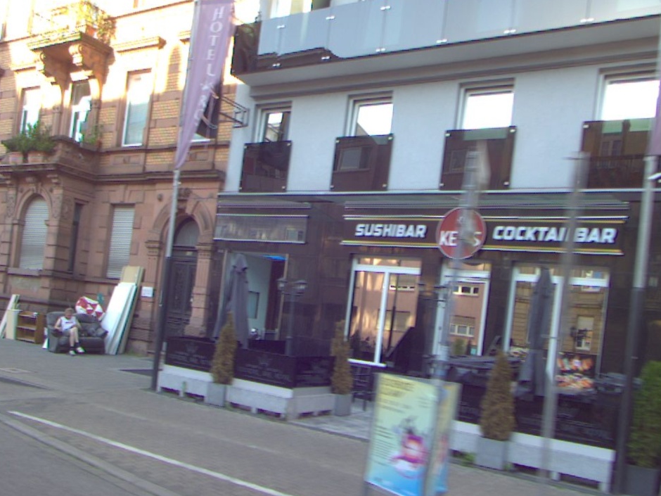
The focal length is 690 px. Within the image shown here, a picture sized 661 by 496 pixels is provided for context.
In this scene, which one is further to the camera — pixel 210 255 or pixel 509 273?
pixel 210 255

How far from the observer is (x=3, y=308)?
20335mm

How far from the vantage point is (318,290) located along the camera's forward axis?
1572 cm

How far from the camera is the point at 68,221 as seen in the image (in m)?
19.9

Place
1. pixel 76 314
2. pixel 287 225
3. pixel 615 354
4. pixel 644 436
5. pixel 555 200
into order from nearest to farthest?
1. pixel 644 436
2. pixel 615 354
3. pixel 555 200
4. pixel 287 225
5. pixel 76 314

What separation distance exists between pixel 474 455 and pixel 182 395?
5.35m

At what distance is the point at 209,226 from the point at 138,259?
284cm

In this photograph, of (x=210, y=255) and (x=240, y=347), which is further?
(x=210, y=255)

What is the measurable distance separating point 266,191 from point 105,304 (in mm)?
6292

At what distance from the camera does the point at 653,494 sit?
313 inches

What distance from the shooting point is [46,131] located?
22.5 metres

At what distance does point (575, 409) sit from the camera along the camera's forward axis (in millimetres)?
8493

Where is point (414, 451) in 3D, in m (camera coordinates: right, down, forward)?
(0.63, 1.47, 5.12)

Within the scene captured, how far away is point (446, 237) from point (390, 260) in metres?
1.55

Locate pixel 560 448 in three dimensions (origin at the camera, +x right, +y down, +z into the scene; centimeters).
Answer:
(284, 239, 848)

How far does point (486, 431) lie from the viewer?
891 cm

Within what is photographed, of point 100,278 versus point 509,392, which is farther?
point 100,278

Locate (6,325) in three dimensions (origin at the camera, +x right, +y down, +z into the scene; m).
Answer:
(-9.29, 2.13, 19.50)

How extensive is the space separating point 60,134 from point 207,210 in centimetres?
715

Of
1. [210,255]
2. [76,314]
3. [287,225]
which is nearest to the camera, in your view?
[287,225]

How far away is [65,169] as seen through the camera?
64.2 ft

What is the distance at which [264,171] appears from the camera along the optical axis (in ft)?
56.5

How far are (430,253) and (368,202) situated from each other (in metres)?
1.93
